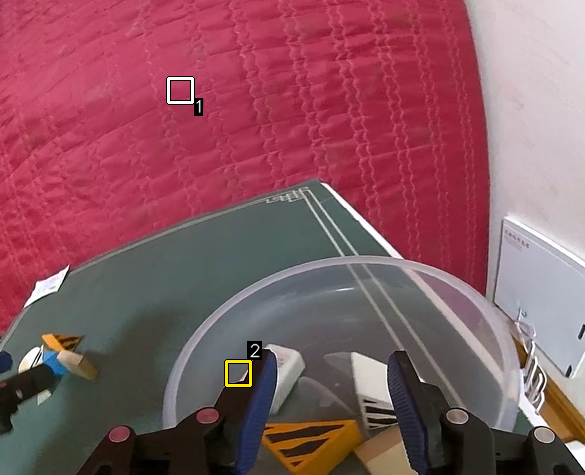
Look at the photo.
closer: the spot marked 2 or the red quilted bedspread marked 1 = the spot marked 2
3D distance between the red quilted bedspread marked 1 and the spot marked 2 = 59 cm
